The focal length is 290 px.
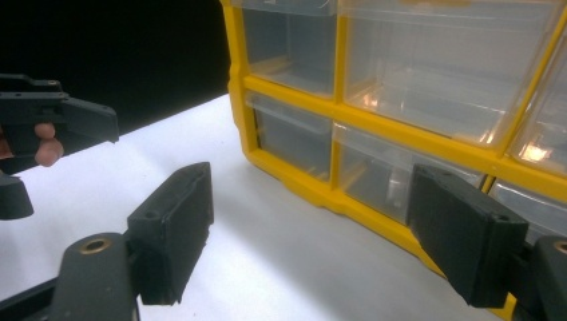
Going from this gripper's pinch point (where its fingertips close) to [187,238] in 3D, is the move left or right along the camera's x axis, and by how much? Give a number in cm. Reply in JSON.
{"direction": "left", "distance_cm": 3.4}

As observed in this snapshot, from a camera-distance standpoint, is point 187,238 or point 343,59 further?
point 343,59

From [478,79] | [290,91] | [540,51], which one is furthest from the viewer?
[290,91]

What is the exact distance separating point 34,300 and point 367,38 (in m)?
0.220

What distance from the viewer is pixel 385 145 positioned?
0.735ft

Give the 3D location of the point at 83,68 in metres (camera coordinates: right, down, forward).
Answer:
(-0.289, -0.133, 0.418)

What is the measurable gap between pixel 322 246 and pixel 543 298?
0.742 ft

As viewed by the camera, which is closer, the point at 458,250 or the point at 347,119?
the point at 458,250

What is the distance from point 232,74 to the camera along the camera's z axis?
0.318m

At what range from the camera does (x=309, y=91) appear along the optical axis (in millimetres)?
265

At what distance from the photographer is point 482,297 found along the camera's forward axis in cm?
7.1

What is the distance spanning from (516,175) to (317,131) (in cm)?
14.7

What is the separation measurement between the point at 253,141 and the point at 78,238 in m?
0.215

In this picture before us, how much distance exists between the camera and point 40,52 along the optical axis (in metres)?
0.381

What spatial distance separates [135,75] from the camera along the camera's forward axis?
46.5 cm

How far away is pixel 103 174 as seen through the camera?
38.7 cm

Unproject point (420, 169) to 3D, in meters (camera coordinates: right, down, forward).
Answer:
(0.045, 0.003, 0.095)

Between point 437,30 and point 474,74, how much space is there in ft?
0.112

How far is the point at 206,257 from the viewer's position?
0.893ft

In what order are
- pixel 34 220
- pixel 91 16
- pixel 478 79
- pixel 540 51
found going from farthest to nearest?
pixel 91 16 → pixel 34 220 → pixel 478 79 → pixel 540 51

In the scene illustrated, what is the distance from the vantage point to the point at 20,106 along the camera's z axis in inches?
7.61

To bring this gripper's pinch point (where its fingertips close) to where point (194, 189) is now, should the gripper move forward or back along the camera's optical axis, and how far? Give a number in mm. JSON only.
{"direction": "back", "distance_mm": 33}

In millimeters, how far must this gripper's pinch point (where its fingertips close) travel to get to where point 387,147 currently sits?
133

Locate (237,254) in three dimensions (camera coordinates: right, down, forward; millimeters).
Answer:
(-43, 89, 273)

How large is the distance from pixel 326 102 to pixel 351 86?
0.087 feet

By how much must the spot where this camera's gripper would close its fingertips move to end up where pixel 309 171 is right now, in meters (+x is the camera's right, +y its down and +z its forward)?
(0.020, 0.006, 0.209)

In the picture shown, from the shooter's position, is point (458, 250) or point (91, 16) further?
point (91, 16)
